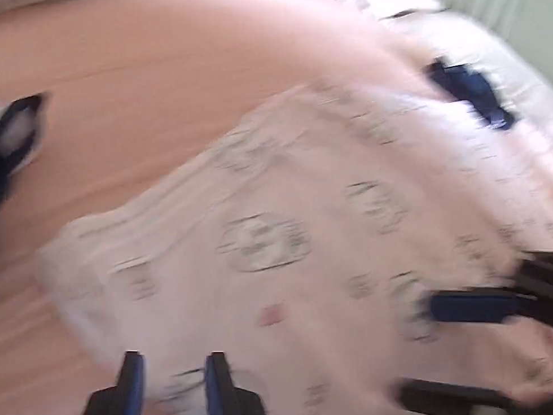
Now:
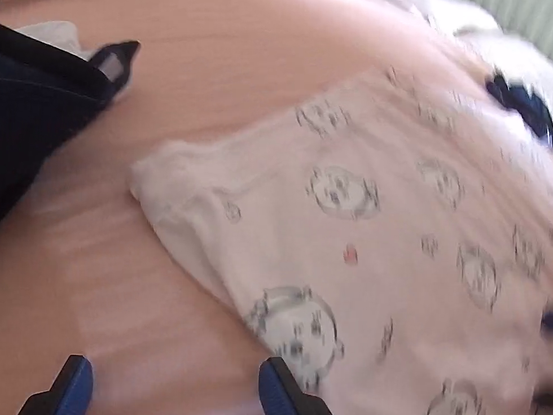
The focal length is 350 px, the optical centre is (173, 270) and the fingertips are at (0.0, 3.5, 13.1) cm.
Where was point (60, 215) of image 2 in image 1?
out of view
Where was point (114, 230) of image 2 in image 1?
[32, 320]
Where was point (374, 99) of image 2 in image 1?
[302, 119]
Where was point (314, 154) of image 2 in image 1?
[234, 199]
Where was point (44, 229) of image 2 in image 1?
out of view
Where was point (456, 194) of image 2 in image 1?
[392, 216]
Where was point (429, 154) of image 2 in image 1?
[362, 173]
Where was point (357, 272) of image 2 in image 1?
[279, 332]
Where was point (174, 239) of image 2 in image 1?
[88, 327]
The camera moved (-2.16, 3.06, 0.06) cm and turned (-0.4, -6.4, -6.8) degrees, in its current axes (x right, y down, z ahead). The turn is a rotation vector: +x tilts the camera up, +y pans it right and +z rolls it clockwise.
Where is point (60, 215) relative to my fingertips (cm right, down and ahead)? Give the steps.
In image 1: out of view, so can't triangulate
Estimated depth ≈ 15.1 cm
Right of the camera ≈ -5.1 cm
Down from the camera ≈ -2.5 cm
From the fingertips = (right, down, depth) - fingertips = (-5.1, -2.5, 15.1) - (0.0, 3.5, 13.1) = (-5.1, -6.0, 2.0) cm
Between the fingers? no
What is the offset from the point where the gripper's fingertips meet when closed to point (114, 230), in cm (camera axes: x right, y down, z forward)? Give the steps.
In image 1: (32, 320)
Lens distortion: small
With the camera's turn undone = (32, 320) rotated by (0.4, 6.4, 6.8) degrees = (71, 302)
Disparity in y = 302 - 230 = 72 px
Pixels from centre = 302 - 270 = 32 px
Depth = (focal length * move down - pixels from centre * move ahead) / disparity = (350 * 3.06 - 32 * 0.06) / 72 = (1071 - 1.92) / 72 = 1069.08 / 72 = 14.8 cm
Right of the camera = (x - centre x) * depth / focal length = (114 - 173) * 14.8 / 350 = -2.5 cm
Down from the camera = (y - centre y) * depth / focal length = (230 - 270) * 14.8 / 350 = -1.7 cm
From the fingertips = (right, down, depth) - fingertips = (-2.5, -1.7, 14.8) - (0.0, 3.5, 13.1) = (-2.5, -5.2, 1.7) cm
Between the fingers? no
